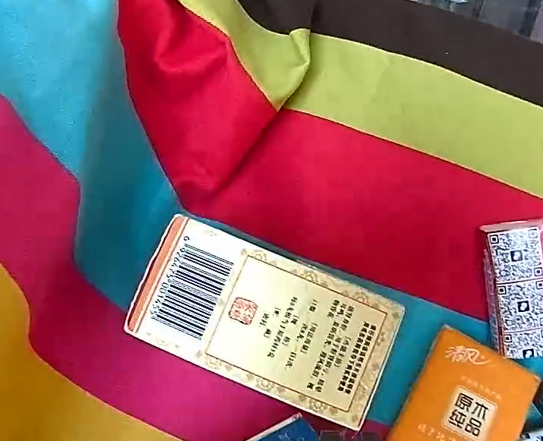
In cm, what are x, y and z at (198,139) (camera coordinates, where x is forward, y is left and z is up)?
(20.6, 3.3, 3.7)

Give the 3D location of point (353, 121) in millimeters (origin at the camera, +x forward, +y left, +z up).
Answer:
(220, -38, 48)

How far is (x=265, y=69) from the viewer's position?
199 millimetres

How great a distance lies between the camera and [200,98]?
19.6 cm

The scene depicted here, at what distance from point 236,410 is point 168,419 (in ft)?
0.099

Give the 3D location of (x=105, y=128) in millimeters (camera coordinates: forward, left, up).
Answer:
(160, 60, 35)

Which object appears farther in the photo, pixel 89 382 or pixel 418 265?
pixel 418 265

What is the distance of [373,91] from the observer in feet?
0.709

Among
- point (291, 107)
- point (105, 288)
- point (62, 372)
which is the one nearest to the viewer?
point (62, 372)

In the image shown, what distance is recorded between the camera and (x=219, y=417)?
18.8cm

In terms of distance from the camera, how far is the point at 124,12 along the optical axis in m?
0.155

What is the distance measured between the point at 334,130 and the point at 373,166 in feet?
0.084

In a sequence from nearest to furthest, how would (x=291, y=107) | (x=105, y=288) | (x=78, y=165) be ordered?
(x=78, y=165) → (x=105, y=288) → (x=291, y=107)

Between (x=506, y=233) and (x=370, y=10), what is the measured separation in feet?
0.407

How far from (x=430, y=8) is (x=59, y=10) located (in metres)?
0.162

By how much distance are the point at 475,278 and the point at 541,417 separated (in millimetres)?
74

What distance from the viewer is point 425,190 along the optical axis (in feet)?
0.694

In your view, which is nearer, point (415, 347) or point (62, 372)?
point (62, 372)

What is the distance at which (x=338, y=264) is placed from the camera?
0.724 feet

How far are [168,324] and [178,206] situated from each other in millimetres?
71

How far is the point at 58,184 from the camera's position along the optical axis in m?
0.140

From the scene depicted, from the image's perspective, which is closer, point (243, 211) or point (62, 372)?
point (62, 372)

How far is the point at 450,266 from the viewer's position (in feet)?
0.675
